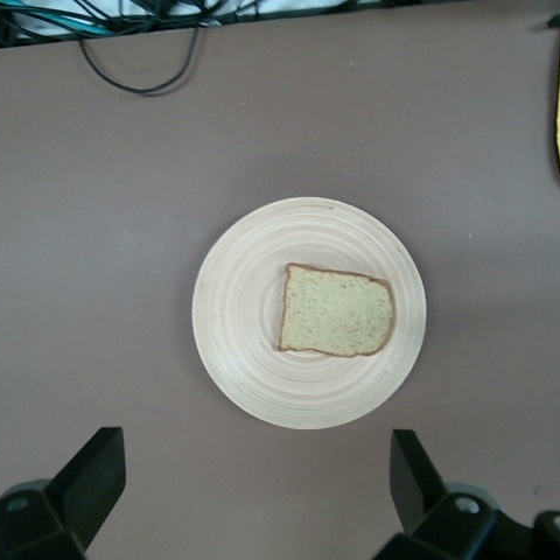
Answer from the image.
Would the gripper still be short of the toast after advancing 8.2 inches in the direction it points?
Options: No | Yes
Yes
In the photo, does the toast appear to the left of the hand?
Options: No | Yes
No
